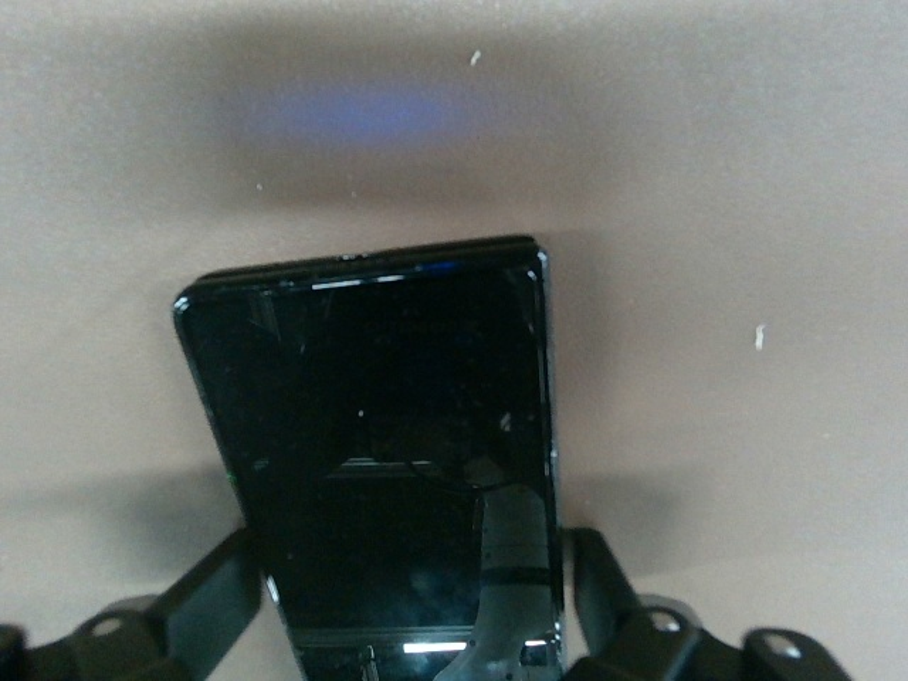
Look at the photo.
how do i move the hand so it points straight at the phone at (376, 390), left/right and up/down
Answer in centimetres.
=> 0.6 cm to the left and 5.6 cm up in the gripper's frame.
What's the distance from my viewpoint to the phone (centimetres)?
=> The depth is 10.9 cm.
